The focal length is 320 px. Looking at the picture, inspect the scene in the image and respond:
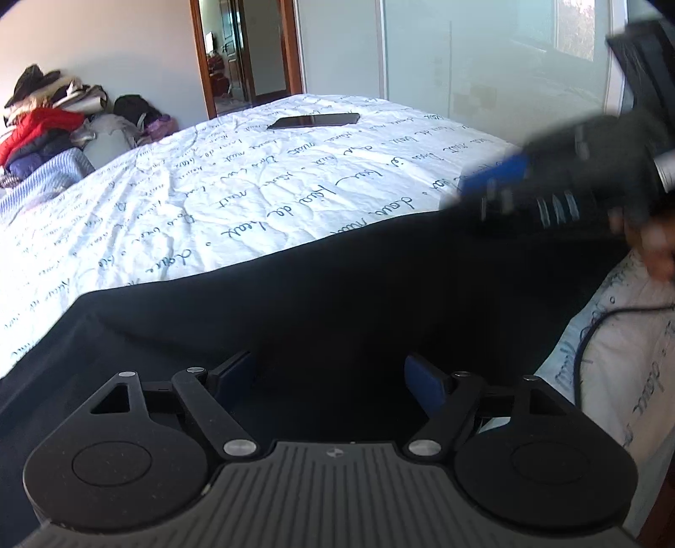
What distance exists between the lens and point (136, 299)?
0.191m

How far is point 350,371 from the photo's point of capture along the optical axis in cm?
14.6

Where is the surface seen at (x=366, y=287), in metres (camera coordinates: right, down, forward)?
(0.019, 0.003, 0.187)

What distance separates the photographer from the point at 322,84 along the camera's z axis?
1293 millimetres

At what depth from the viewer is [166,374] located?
150 mm

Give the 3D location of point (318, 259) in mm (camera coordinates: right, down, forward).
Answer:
(-10, -15, 209)

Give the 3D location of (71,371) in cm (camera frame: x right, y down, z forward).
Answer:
(-18.0, 6.1, 15.4)

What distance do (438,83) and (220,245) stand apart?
0.807 m

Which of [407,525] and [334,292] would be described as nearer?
[407,525]

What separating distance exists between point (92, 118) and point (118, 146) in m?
0.385

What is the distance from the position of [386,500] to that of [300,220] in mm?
247

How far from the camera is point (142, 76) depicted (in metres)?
1.685

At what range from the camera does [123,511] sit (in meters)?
0.035

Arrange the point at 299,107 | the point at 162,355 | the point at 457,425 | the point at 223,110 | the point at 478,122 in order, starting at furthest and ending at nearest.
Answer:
the point at 223,110 → the point at 478,122 → the point at 299,107 → the point at 162,355 → the point at 457,425

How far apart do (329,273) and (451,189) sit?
0.170 m

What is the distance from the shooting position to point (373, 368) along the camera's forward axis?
0.477 feet

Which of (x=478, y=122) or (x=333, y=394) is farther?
(x=478, y=122)

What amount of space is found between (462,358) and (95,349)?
22.7 cm

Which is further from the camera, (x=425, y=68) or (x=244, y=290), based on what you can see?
(x=425, y=68)

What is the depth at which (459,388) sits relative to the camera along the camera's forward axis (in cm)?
8.7

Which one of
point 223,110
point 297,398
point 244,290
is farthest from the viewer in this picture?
point 223,110

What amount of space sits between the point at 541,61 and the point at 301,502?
30.86 inches

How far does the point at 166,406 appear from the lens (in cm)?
8.3
